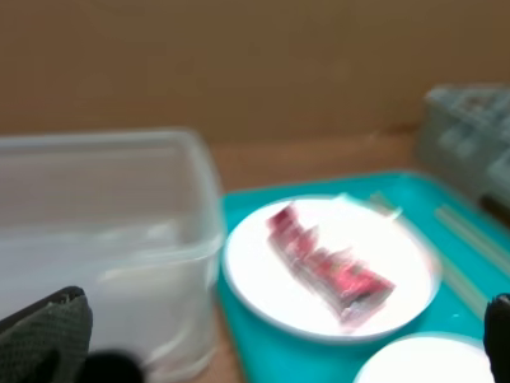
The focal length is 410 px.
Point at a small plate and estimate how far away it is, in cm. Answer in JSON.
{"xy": [366, 232], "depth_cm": 43.4}
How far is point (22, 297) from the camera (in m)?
0.214
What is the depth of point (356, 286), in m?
0.336
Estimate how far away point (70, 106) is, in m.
0.552
